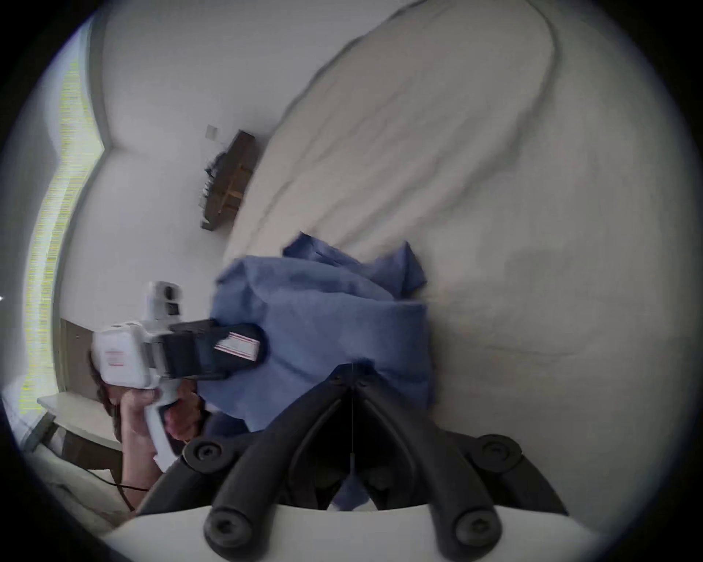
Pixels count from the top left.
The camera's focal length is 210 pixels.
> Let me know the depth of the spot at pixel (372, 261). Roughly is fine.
15 centimeters
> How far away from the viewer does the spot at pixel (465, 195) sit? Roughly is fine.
10 centimeters
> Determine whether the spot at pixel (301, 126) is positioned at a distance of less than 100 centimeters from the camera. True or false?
True
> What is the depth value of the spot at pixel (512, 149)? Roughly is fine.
8 centimeters
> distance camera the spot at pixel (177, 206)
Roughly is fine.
159 centimeters
